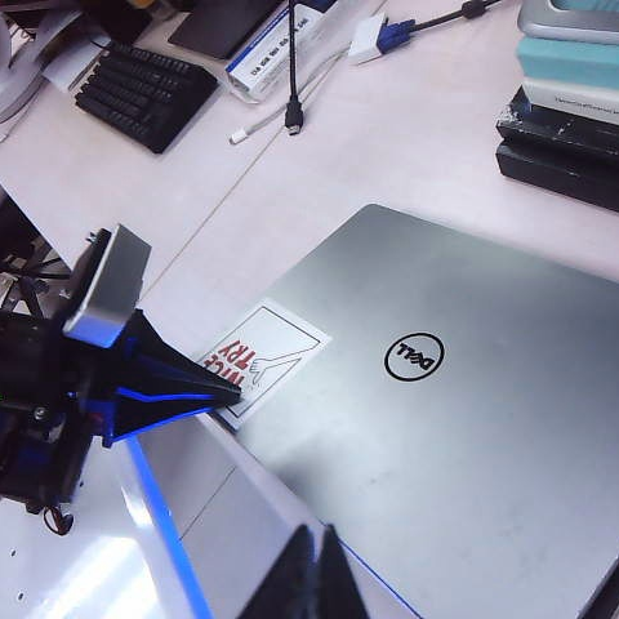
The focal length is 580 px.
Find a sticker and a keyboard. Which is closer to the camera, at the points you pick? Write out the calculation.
Sticker: pixel (272, 342), depth ≈ 49.4 cm
Keyboard: pixel (146, 93), depth ≈ 85.8 cm
Depths: 49.4 < 85.8
Answer: sticker
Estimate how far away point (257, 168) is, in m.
0.676
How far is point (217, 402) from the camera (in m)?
0.389
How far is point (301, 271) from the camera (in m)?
0.524
